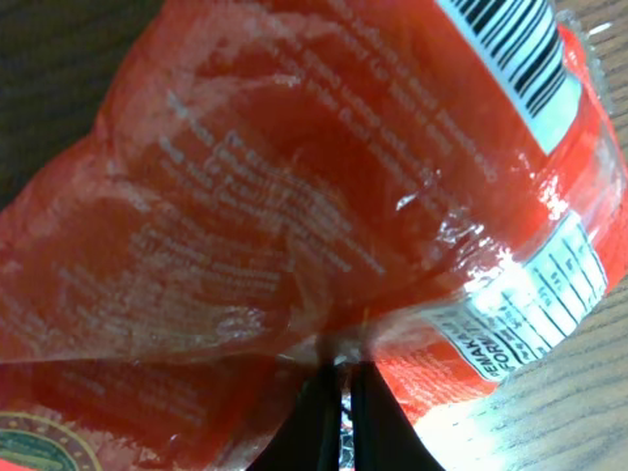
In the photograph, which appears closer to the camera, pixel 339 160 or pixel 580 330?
pixel 339 160

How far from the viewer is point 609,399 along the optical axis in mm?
131

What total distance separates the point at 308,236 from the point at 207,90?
0.030m

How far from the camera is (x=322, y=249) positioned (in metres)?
0.079

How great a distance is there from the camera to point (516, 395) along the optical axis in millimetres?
126

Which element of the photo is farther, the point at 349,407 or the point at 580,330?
the point at 580,330

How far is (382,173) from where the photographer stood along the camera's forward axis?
7.2cm

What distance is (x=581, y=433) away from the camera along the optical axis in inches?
5.29

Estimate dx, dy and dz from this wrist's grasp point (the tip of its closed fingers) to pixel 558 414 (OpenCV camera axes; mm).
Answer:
(73, 23, 35)

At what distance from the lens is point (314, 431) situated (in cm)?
6.8

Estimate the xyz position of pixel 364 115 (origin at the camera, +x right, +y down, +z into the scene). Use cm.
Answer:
(0.8, -1.9, 6.9)

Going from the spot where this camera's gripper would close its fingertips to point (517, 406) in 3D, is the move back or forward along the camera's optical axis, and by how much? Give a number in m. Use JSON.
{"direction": "forward", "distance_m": 0.032}

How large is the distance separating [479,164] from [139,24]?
7.0cm

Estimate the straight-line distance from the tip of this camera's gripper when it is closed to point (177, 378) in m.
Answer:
0.035

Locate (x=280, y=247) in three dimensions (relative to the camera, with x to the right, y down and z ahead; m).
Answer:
(-0.006, 0.002, 0.081)

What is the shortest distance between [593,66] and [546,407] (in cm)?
10.0

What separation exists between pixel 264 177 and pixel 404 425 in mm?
47

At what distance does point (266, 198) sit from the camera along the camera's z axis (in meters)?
0.076

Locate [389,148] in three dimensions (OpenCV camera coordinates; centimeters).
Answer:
(1.3, -1.5, 7.0)

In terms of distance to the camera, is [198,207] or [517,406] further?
[517,406]

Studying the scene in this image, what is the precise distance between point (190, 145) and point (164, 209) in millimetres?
13

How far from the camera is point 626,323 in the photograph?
0.401ft

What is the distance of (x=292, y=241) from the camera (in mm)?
80

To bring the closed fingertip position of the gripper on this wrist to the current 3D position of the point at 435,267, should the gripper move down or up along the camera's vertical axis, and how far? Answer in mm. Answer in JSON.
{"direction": "up", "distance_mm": 28}
